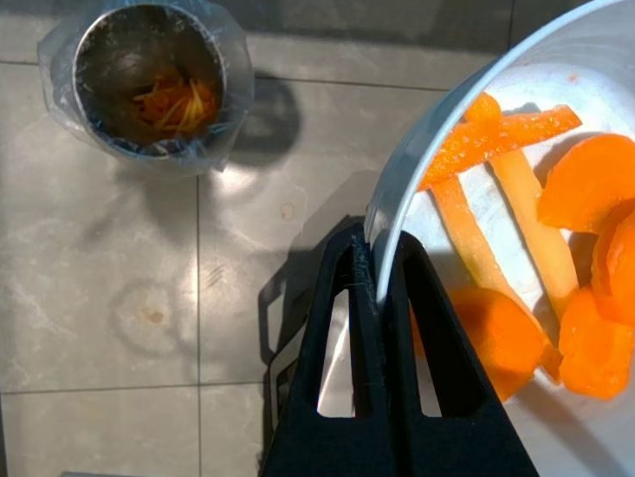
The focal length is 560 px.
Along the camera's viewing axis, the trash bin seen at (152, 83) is 0.945m out.
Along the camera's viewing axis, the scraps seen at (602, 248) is 0.134m out.
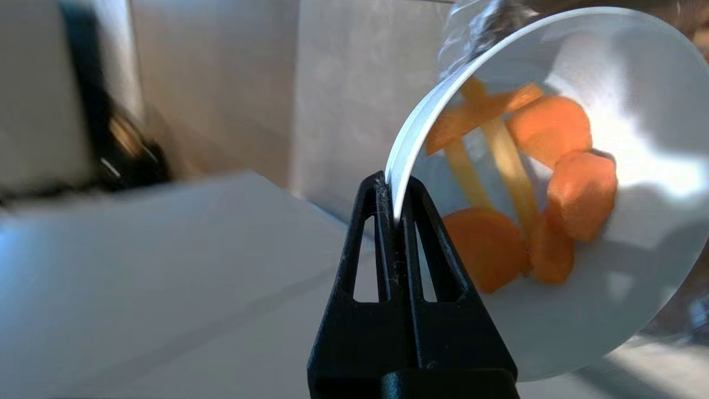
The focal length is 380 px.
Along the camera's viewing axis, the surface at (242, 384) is 0.364m out.
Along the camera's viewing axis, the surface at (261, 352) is 0.402m out.
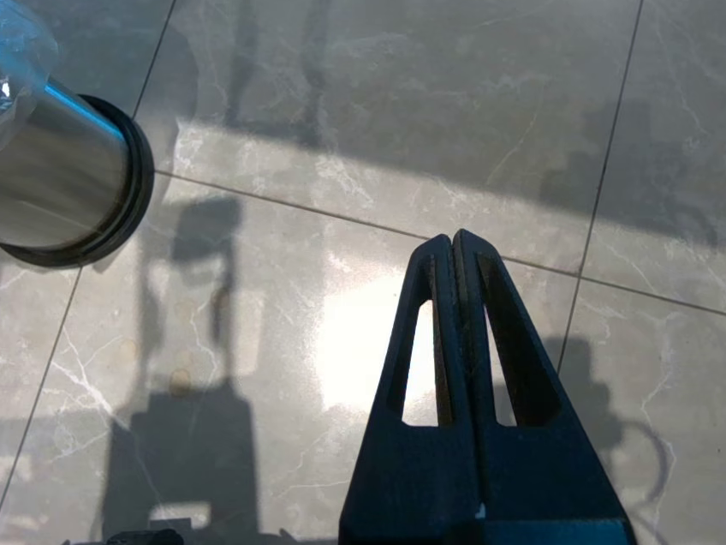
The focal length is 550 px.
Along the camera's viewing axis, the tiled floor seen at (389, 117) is 0.678m out.
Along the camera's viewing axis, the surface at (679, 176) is 0.611m out.
